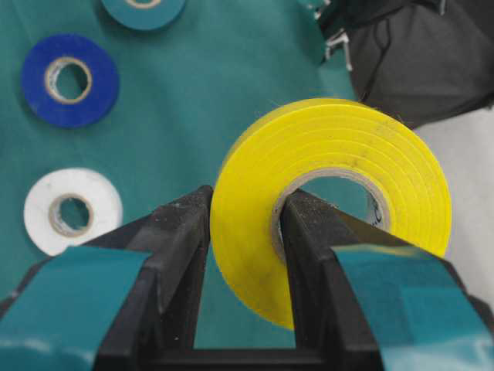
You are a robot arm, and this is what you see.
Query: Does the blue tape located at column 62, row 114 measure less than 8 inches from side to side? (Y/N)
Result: Y.
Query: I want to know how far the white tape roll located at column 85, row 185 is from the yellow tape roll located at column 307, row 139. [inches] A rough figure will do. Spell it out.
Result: Twelve inches.
